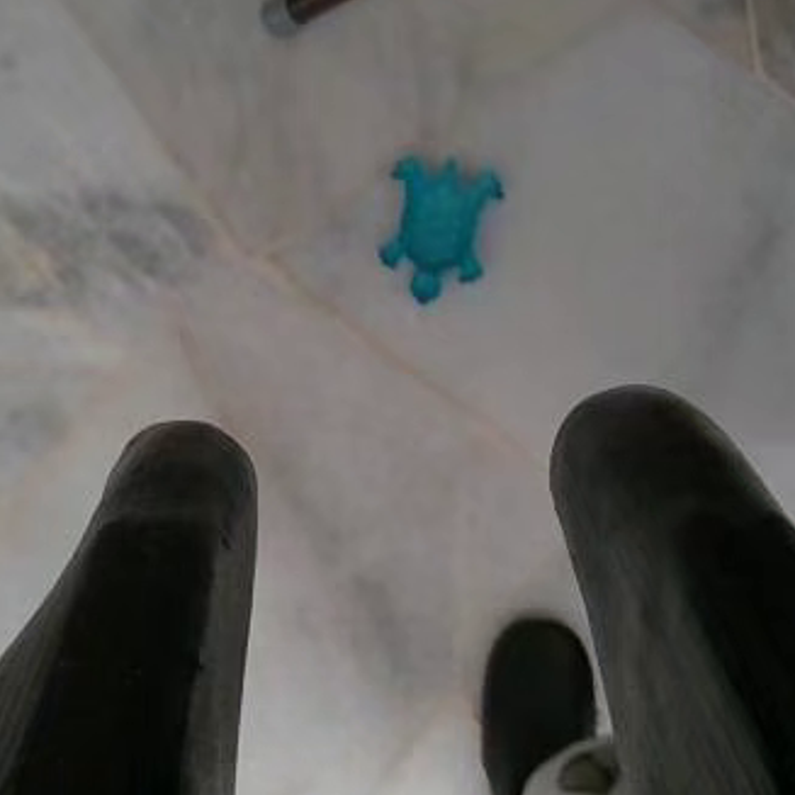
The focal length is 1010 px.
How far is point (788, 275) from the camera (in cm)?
63.8
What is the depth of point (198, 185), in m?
0.661
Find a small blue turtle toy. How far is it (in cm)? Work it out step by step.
Pixel: (446, 200)
Endpoints: (429, 301), (451, 160)
Span in pixels = sqrt((451 - 429)^2 + (301 - 160)^2) = 143 px
True span ≈ 9.2 cm
Distance from the camera = focal length * true span / span in pixels = 1010 * 9.2 / 143 = 65.0 cm
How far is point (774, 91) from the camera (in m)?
0.644
